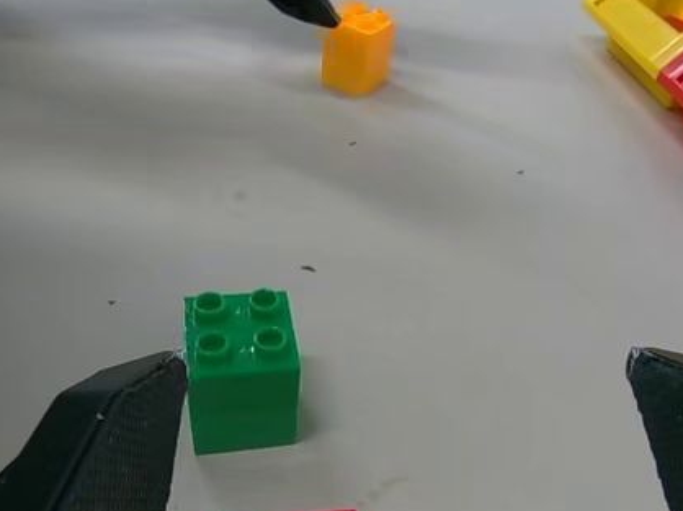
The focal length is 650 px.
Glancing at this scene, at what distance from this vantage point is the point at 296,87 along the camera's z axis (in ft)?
1.188

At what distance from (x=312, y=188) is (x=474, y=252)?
0.077m

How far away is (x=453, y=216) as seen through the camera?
0.289 metres

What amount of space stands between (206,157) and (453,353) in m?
0.148

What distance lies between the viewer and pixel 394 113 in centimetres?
35.4

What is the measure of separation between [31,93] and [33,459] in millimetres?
308

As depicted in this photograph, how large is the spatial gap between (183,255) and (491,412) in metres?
0.128

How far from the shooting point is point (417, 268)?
258 mm

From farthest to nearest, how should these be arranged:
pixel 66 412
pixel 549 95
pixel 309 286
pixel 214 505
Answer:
1. pixel 549 95
2. pixel 309 286
3. pixel 214 505
4. pixel 66 412

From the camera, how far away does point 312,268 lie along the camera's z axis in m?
0.250

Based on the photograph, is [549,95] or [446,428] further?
[549,95]

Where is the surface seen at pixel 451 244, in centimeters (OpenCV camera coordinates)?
(4.7, -0.5, 27.4)

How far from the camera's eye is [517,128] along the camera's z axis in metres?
0.360

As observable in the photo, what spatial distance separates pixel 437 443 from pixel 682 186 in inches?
8.79

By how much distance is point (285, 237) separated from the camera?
26.2 cm

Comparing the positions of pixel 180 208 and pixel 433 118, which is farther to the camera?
pixel 433 118

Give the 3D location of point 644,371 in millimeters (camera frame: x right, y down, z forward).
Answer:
(46, 18, 96)

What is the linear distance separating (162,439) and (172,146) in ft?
0.771

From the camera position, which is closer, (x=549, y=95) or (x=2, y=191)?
(x=2, y=191)

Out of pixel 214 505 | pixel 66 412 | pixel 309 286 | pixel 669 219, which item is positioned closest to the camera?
pixel 66 412

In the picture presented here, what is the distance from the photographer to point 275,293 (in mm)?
191

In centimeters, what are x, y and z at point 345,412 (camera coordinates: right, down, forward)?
(0.1, 5.1, 20.5)

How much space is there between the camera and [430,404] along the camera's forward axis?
0.687ft
